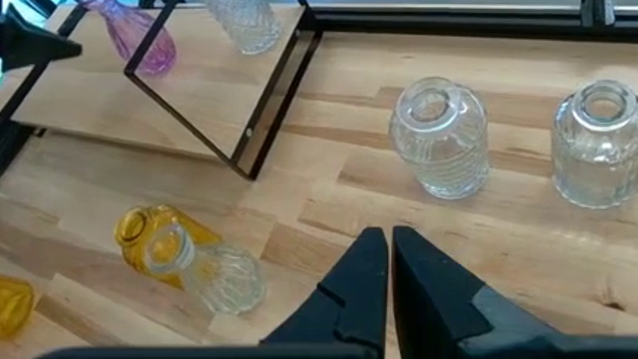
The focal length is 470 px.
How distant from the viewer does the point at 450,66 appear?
1.500 feet

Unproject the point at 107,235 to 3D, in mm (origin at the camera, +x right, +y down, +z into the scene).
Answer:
(-237, 63, 544)

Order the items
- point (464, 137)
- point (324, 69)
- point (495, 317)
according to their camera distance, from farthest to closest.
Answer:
point (324, 69) → point (464, 137) → point (495, 317)

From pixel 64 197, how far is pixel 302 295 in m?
0.371

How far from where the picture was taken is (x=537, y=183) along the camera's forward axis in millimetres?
370

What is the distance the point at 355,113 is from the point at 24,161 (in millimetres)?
499

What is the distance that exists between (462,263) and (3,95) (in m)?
0.764

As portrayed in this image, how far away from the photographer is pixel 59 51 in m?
0.508

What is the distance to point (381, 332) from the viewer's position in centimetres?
6.3

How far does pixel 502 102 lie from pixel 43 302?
52.4cm

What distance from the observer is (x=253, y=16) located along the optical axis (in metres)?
0.484

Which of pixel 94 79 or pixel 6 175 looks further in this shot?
pixel 6 175

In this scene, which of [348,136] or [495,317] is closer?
[495,317]

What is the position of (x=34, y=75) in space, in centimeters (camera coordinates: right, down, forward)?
(-43.8, -16.1, 74.1)

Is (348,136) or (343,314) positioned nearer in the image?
(343,314)

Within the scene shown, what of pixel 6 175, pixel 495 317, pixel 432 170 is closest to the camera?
pixel 495 317

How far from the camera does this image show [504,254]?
35.6 centimetres

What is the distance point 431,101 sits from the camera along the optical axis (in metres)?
0.331

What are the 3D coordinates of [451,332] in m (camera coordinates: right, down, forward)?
(0.017, 0.020, 0.061)

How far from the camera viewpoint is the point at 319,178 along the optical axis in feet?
1.511

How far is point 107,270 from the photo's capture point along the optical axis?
0.518 meters

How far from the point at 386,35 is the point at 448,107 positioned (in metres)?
0.217

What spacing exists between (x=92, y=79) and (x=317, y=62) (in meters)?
0.307
